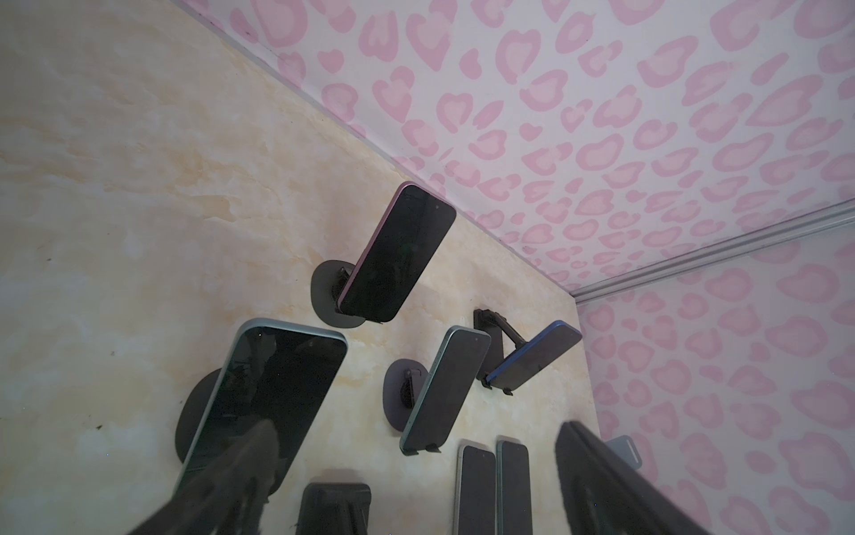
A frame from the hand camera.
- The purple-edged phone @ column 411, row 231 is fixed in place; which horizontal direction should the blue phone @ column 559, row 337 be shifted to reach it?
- Left.
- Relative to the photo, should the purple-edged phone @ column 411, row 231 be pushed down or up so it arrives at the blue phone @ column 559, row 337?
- Down.
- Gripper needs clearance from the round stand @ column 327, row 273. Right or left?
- Right.
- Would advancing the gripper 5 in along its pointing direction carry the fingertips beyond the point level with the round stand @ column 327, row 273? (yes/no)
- No.
